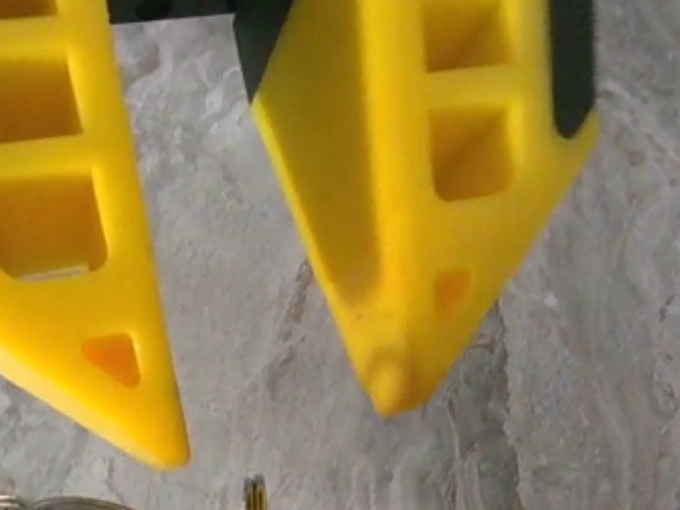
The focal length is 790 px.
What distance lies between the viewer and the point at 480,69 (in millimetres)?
91

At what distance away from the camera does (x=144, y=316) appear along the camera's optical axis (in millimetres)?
78

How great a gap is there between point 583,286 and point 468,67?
47.7cm

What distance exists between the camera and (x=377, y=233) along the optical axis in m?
0.092

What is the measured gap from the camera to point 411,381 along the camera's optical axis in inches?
3.56

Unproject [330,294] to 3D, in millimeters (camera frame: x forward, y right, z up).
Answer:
(110, -1, -6)

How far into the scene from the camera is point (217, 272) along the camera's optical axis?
475 millimetres

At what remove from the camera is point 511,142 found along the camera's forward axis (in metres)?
0.094

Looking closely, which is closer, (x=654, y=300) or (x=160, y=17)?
(x=160, y=17)

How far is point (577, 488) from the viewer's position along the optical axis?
46.2cm

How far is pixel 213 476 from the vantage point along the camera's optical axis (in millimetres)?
403

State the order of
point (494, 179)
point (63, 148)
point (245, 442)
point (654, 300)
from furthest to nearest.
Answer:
point (654, 300), point (245, 442), point (494, 179), point (63, 148)

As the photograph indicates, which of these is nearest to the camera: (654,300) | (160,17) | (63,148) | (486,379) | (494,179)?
(63,148)

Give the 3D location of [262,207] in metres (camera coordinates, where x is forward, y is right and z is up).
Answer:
(0.512, -0.051, 0.030)

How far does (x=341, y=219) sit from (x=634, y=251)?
1.707ft

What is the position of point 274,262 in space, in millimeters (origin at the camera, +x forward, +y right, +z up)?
(491, -41, -5)

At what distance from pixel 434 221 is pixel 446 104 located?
0.013 m

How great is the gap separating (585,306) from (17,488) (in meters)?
0.373

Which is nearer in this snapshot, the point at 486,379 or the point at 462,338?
the point at 462,338

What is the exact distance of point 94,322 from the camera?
7.6 cm

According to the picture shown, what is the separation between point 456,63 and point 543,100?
0.012 m

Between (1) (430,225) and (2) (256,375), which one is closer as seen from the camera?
(1) (430,225)
